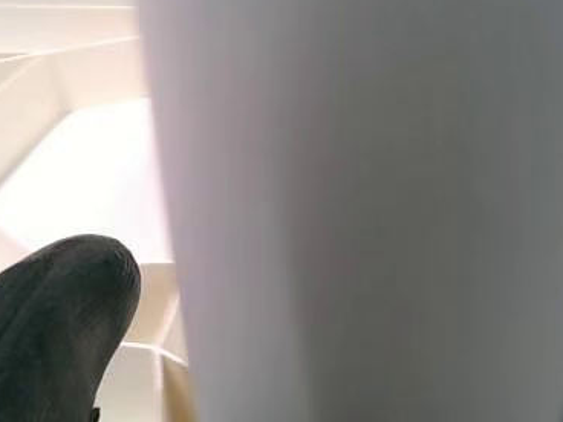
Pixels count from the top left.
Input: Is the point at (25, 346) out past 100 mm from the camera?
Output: No
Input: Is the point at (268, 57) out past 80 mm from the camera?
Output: No
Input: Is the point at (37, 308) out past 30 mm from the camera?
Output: Yes
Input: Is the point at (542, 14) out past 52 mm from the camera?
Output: No
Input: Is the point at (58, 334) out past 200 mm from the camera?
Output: No
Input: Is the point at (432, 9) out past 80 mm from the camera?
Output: No
